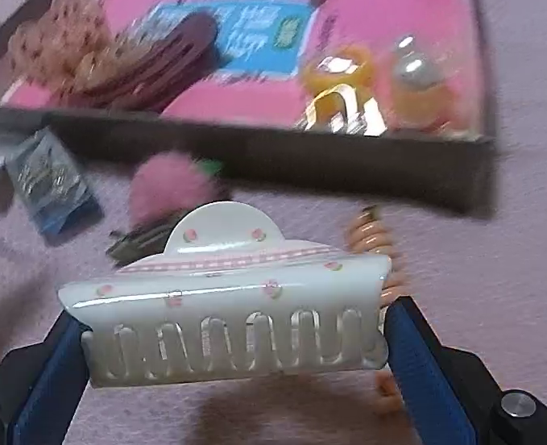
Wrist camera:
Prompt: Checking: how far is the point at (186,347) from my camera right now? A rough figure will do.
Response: 111mm

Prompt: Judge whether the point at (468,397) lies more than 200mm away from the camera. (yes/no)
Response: No

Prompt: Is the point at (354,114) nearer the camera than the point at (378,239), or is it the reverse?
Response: The point at (378,239)

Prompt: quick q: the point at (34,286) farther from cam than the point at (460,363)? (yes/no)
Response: Yes

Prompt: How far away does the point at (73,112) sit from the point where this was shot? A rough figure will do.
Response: 214mm

